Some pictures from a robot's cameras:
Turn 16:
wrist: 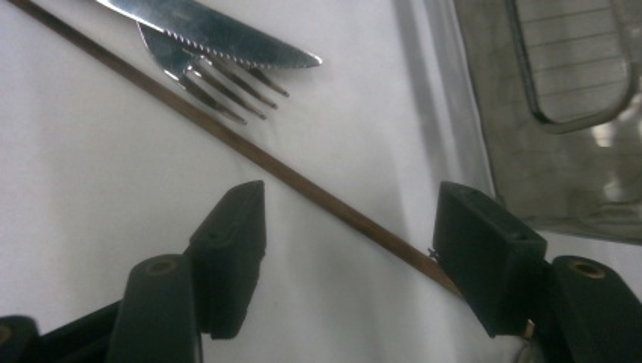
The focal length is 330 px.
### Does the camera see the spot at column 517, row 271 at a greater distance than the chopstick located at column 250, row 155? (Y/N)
N.

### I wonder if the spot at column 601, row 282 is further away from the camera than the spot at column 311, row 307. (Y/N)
N.

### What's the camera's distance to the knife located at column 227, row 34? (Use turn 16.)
116 mm.

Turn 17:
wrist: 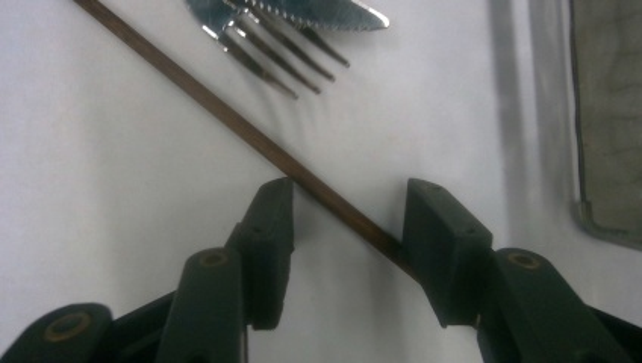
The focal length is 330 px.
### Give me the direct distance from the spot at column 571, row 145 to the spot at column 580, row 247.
35 mm.

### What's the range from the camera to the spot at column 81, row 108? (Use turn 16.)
120 mm.

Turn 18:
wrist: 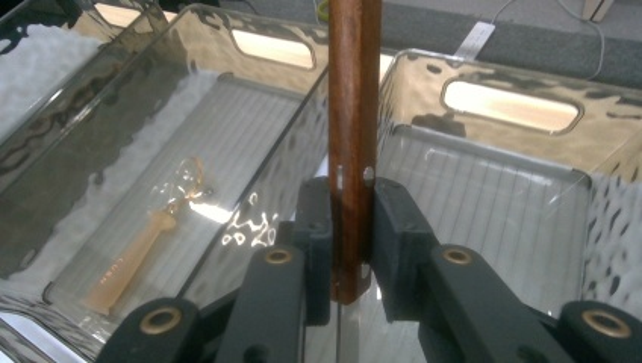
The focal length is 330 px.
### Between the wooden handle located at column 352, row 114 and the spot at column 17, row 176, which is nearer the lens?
The wooden handle located at column 352, row 114.

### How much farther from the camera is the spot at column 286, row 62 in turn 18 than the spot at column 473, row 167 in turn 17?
186 mm.

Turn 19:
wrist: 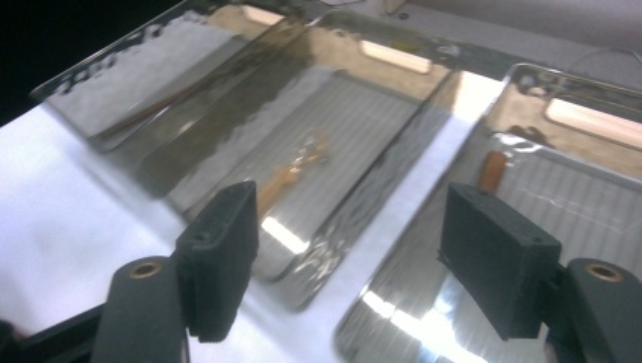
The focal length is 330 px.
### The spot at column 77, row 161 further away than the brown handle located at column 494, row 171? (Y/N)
Y.

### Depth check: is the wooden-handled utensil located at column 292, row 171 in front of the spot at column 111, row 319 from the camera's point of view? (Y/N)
N.

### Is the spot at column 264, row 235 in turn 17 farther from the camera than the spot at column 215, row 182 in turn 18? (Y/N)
N.

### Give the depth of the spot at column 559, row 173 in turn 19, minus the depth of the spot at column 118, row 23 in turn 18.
-78 mm.

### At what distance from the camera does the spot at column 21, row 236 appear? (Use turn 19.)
318 mm.

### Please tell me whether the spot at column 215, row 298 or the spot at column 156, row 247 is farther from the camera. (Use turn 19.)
The spot at column 156, row 247.

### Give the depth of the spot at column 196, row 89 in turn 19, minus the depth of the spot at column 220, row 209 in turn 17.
192 mm.

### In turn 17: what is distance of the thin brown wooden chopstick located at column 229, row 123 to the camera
107 mm.

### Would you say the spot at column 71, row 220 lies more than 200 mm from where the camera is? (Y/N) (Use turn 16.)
N.

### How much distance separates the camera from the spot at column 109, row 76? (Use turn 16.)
121 mm.

